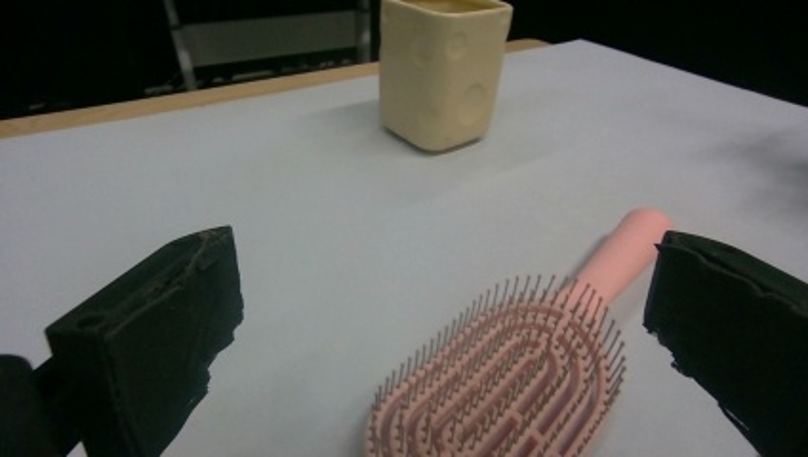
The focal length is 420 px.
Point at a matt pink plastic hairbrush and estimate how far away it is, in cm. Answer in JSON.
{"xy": [504, 389], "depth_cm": 16.7}
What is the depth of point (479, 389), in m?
0.17
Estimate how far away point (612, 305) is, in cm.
23.0
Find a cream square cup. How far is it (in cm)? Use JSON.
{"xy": [444, 35], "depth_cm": 28.8}
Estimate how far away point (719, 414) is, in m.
0.18
